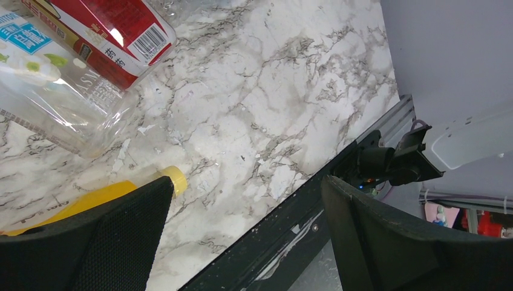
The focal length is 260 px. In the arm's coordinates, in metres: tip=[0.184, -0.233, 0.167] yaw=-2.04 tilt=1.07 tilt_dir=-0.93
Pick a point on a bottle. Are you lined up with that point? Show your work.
Bottle: pixel (59, 99)
Where the gripper would land, going straight down: (152, 169)
Error right in the image ≈ -0.082 m
Error up in the image ≈ 0.051 m
Image right, in the arm's axes = (cos(yaw), sin(yaw)) = (cos(-2.04), sin(-2.04)) = (-0.452, -0.892)
Image up, in the arm's axes = (-sin(yaw), cos(yaw)) = (0.892, -0.452)
Move = error right × image right + error up × image up = -0.082 × (-0.452, -0.892) + 0.051 × (0.892, -0.452) = (0.083, 0.050) m
New position = tip + move = (0.184, -0.233) + (0.083, 0.050) = (0.267, -0.183) m
Distance to move = √(0.083² + 0.050²) = 0.097 m
Lined up (within 0.02 m)? 0.097 ≥ 0.02, so no
